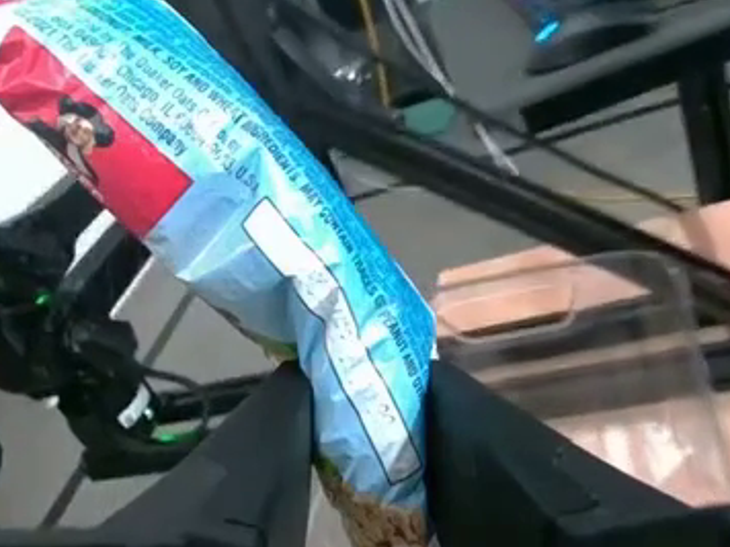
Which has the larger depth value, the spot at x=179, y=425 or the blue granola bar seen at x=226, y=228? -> spot at x=179, y=425
